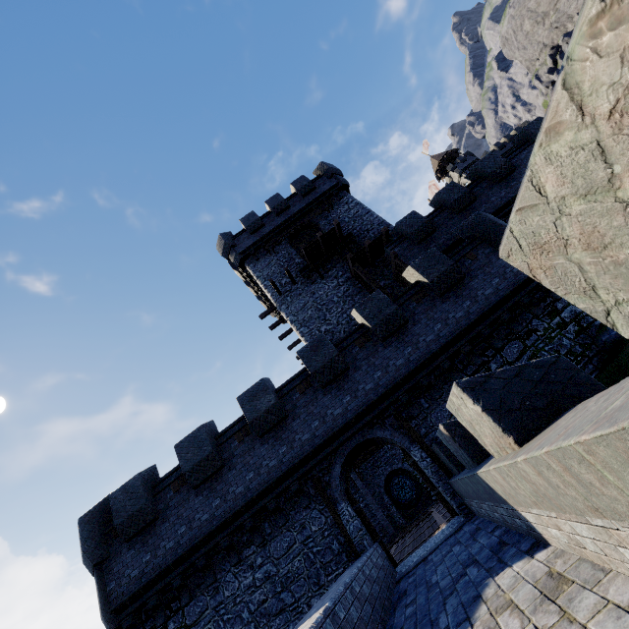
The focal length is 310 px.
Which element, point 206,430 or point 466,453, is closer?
point 466,453

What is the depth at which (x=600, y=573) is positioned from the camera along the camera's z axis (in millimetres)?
2842

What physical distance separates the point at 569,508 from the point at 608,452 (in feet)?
4.81

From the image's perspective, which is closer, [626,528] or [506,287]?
[626,528]

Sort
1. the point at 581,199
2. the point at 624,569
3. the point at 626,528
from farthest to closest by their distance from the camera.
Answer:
1. the point at 624,569
2. the point at 626,528
3. the point at 581,199

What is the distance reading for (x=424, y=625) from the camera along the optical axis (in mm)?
4797

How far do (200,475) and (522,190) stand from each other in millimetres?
13181

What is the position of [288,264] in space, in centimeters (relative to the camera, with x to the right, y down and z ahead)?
(-188, -358, 2269)

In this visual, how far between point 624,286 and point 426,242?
17436mm

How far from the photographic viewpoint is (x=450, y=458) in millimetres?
8820

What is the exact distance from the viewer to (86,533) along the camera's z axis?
1174cm

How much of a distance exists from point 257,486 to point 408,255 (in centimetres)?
1344

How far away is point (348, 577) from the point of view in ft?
20.4

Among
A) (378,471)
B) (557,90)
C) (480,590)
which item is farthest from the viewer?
(378,471)

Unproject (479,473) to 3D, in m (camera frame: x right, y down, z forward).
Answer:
(2.57, 2.47, 4.90)

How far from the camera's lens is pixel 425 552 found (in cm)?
958

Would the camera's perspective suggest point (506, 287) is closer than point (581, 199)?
No

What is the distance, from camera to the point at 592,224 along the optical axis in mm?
1283

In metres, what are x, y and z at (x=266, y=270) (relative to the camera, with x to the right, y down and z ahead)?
(-3.49, -3.20, 23.00)

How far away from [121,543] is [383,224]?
21685 mm

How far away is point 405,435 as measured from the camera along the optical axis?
1112cm

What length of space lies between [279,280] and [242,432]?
12.1 meters

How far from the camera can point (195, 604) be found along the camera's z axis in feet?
34.4
